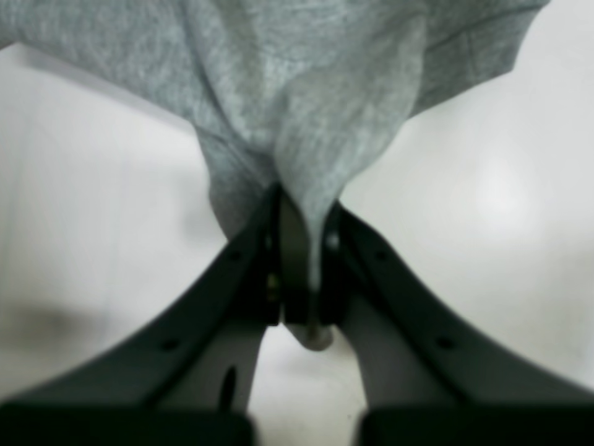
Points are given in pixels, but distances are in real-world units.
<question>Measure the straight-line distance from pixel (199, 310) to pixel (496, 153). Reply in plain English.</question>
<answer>distance from pixel (199, 310) to pixel (496, 153) is roughly 135 mm</answer>
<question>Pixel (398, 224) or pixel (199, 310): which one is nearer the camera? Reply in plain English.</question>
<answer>Between pixel (199, 310) and pixel (398, 224), the nearer to the camera turns out to be pixel (199, 310).</answer>
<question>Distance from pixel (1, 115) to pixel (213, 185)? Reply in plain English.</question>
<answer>The straight-line distance between pixel (213, 185) and pixel (1, 115) is 116 mm.</answer>
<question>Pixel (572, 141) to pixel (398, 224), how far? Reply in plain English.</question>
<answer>From pixel (572, 141) to pixel (398, 224) it is 78 mm.</answer>
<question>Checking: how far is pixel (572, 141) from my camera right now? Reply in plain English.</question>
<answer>In this image, the depth of pixel (572, 141) is roughly 136 mm.</answer>
